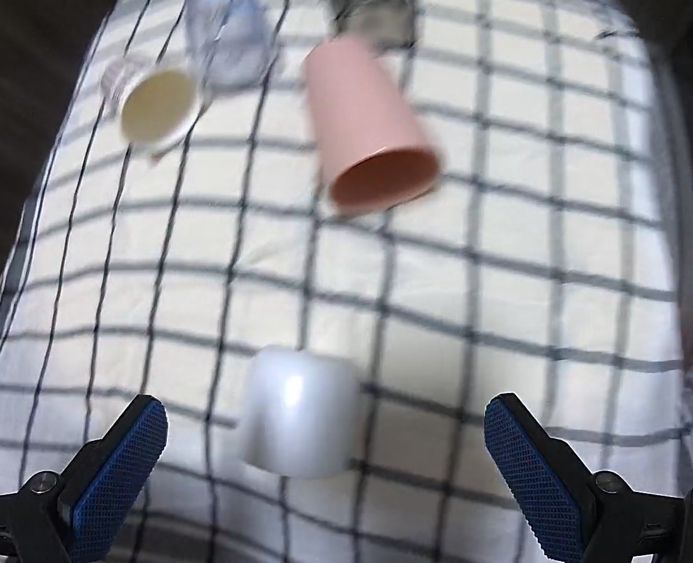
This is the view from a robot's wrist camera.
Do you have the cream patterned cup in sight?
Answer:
yes
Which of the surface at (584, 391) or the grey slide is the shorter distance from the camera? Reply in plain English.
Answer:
This photo doesn't show any grey slide.
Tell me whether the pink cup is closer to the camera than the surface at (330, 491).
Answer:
yes
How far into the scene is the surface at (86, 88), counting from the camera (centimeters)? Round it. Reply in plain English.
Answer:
In camera coordinates, the surface at (86, 88) has a depth of 33 centimetres.
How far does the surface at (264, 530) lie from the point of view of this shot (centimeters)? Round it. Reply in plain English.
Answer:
The range from the camera to the surface at (264, 530) is 25 centimetres.
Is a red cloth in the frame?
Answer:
no
